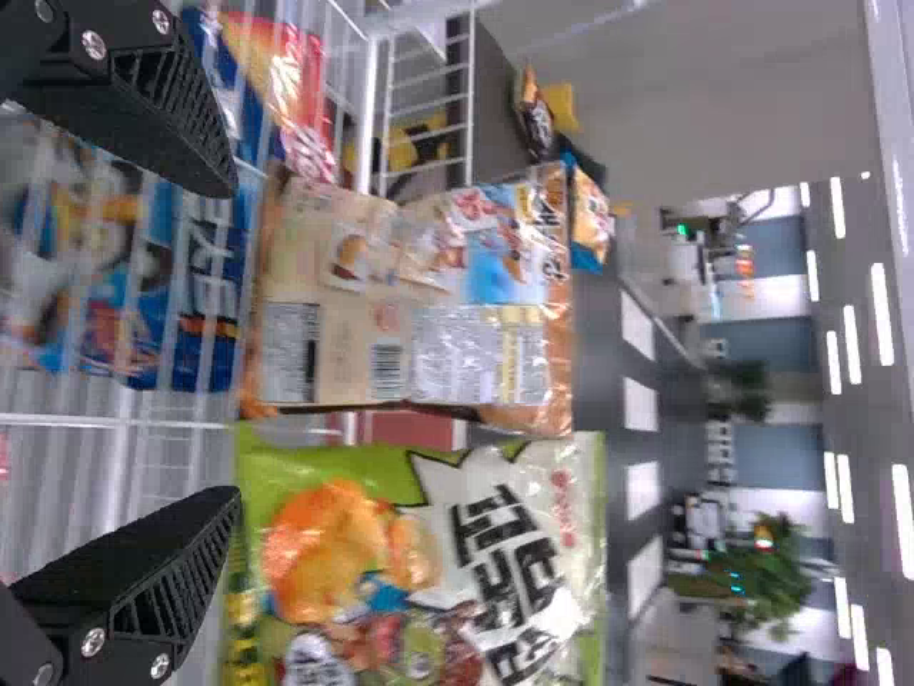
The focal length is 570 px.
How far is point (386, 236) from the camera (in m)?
0.335
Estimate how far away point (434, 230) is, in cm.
33.4
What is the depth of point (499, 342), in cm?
32.4
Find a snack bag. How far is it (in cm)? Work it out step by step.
Location: (407, 568)
Endpoints: (248, 554), (602, 569)
Size in the image = sqrt((602 - 248)^2 + (569 - 554)^2) = 354 px
Actual size: about 19.9 cm
Depth = focal length * actual size / size in the image = 570 * 19.9 / 354 = 32.0 cm
